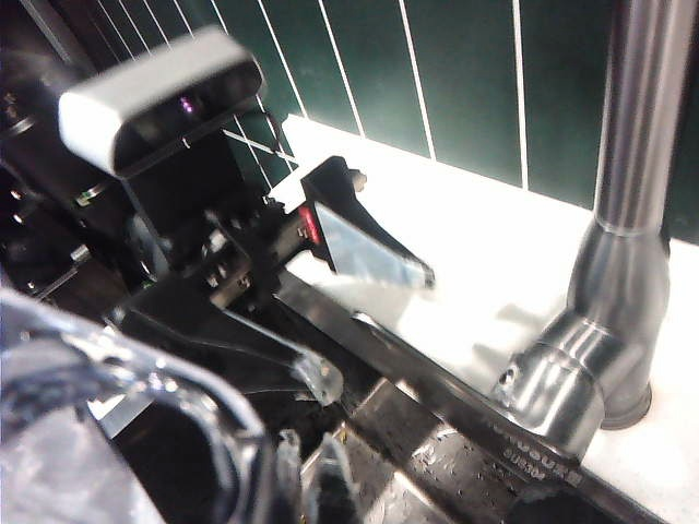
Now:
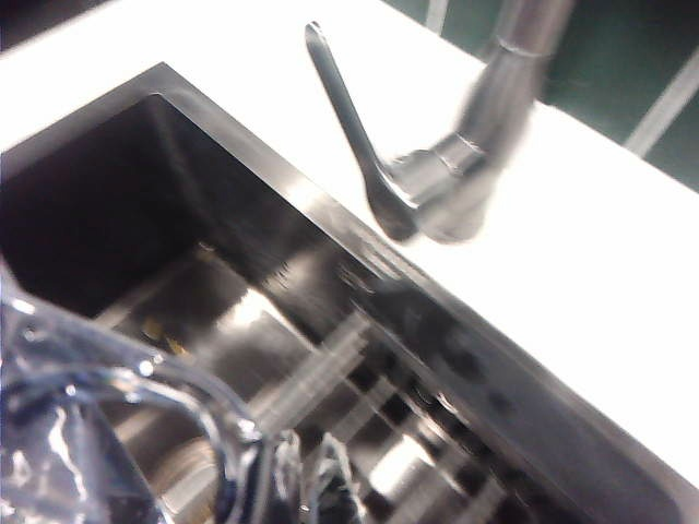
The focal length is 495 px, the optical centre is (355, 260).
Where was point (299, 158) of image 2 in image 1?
[414, 342]
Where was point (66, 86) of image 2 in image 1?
hidden
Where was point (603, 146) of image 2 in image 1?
out of view
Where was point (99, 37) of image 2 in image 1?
hidden
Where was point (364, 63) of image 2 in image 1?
[464, 230]
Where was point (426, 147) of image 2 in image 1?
[539, 338]
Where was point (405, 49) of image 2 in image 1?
[502, 212]
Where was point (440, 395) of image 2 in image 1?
out of view
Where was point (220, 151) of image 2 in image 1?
[337, 347]
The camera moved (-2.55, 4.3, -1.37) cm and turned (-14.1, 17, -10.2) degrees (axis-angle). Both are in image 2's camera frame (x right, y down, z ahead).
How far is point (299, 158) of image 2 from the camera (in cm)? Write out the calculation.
In image 1: (414, 342)
Lens distortion: small
With the camera's turn undone = (414, 342) rotated by (14.1, -17, 10.2) degrees = (261, 215)
Disparity in y = 215 - 158 = 57 px
Pixels from centre = 215 - 260 = -45 px
Depth = (focal length · move down - pixels from centre · move ahead) / disparity = (495 · 4.3 - (-45) · (-1.37)) / 57 = (2128.5 - 61.65) / 57 = 2066.85 / 57 = 36.3 cm
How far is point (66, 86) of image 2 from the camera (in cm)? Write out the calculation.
In image 1: hidden, so can't triangulate
Depth ≈ 39.0 cm
